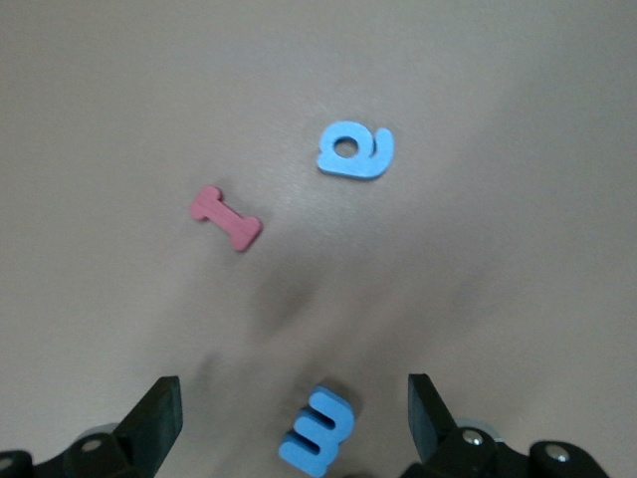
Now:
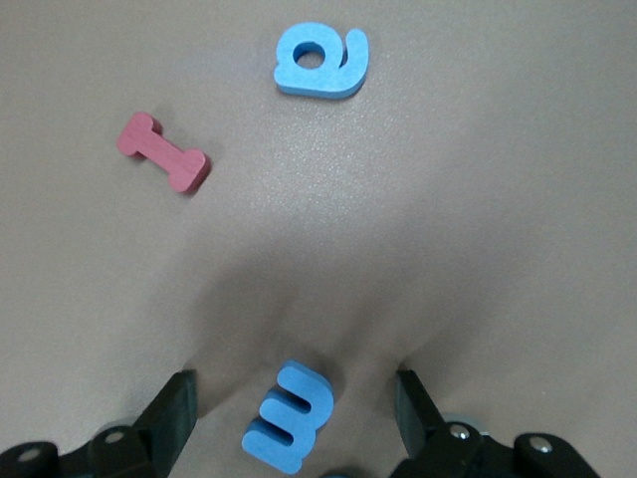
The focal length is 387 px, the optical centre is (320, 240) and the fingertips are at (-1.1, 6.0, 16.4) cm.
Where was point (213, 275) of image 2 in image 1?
[259, 315]
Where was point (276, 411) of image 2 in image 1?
[307, 427]
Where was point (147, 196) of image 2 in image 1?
[209, 250]
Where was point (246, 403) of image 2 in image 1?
[282, 420]
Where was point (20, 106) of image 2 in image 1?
[111, 175]
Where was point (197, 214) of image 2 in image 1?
[249, 266]
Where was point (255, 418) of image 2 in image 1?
[289, 432]
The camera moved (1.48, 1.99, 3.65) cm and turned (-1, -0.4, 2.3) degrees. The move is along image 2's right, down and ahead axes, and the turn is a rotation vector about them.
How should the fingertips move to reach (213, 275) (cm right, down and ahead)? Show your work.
Match in image 1: (259, 315)
Lens distortion: small
With the camera's turn undone = (259, 315) rotated by (1, 0.4, -2.3) degrees = (265, 310)
Disparity in x = 265 - 213 = 52 px
Pixels from centre = 265 - 320 = -55 px
Depth = (focal length * move right - pixels from centre * move ahead) / disparity = (387 * 1.48 - (-55) * 3.65) / 52 = (572.76 - (-200.75)) / 52 = 773.51 / 52 = 14.9 cm
Right of the camera = (x - centre x) * depth / focal length = (213 - 320) * 14.9 / 387 = -4.1 cm
Down from the camera = (y - centre y) * depth / focal length = (275 - 240) * 14.9 / 387 = 1.3 cm
Offset = (right, down, depth) - fingertips = (-4.1, 1.3, 14.9) - (-1.1, 6.0, 16.4) = (-3.0, -4.7, -1.5) cm
Is that point where the fingertips would close? no
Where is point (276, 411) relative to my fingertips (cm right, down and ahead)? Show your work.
Match in image 1: (307, 427)
Lens distortion: small
With the camera's turn undone = (307, 427) rotated by (1, 0.4, -2.3) degrees = (317, 419)
Disparity in x = 317 - 276 = 41 px
Pixels from centre = 317 - 320 = -3 px
Depth = (focal length * move right - pixels from centre * move ahead) / disparity = (387 * 1.48 - (-3) * 3.65) / 41 = (572.76 - (-10.95)) / 41 = 583.71 / 41 = 14.2 cm
Right of the camera = (x - centre x) * depth / focal length = (276 - 320) * 14.2 / 387 = -1.6 cm
Down from the camera = (y - centre y) * depth / focal length = (411 - 240) * 14.2 / 387 = 6.3 cm
Offset = (right, down, depth) - fingertips = (-1.6, 6.3, 14.2) - (-1.1, 6.0, 16.4) = (-0.5, 0.3, -2.2) cm
Is that point where the fingertips would close? yes
